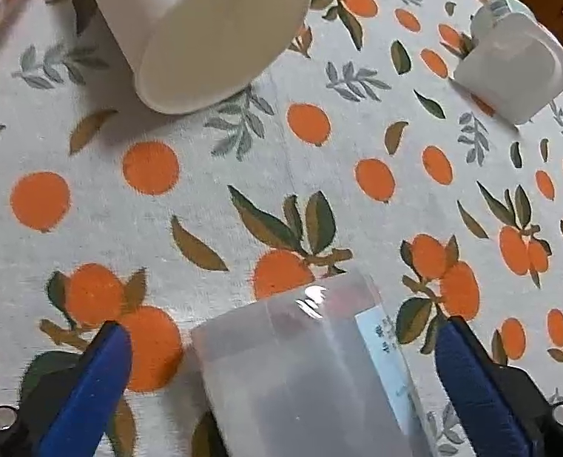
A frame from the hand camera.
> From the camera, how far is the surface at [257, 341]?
~0.104 metres.
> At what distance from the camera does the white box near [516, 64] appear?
~0.232 metres.
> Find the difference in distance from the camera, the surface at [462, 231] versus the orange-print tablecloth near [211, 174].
~0.043 metres.
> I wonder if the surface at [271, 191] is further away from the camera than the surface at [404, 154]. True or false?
False.
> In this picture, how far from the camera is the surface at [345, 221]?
~0.183 metres.
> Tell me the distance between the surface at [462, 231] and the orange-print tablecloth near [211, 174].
~0.123 metres.
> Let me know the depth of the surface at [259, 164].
~0.176 metres.
